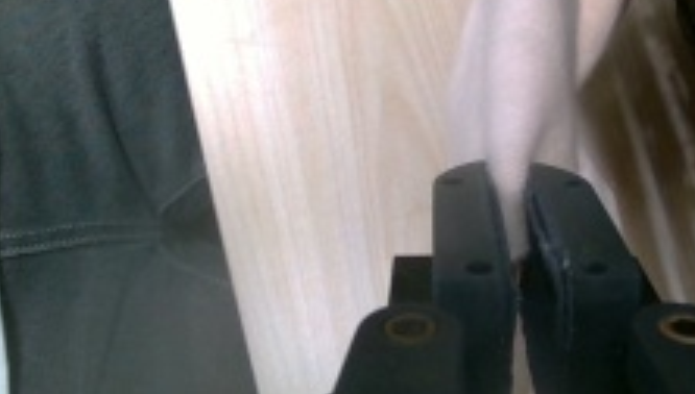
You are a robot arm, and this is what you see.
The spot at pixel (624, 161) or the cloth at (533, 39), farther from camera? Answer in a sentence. Between the spot at pixel (624, 161) and the cloth at (533, 39), the object deeper in the scene is the spot at pixel (624, 161).
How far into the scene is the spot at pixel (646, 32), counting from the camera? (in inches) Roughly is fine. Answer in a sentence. From the lens, the spot at pixel (646, 32) is about 7 inches away.
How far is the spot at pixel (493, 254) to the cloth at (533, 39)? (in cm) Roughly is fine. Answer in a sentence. Measured in 3D, the distance from the spot at pixel (493, 254) to the cloth at (533, 39) is 4 centimetres.
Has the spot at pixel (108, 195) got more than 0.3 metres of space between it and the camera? Yes
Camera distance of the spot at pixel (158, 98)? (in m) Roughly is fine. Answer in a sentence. Seen from the camera, the spot at pixel (158, 98) lies at a depth of 0.36 metres.
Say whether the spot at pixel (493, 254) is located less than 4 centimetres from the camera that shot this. No
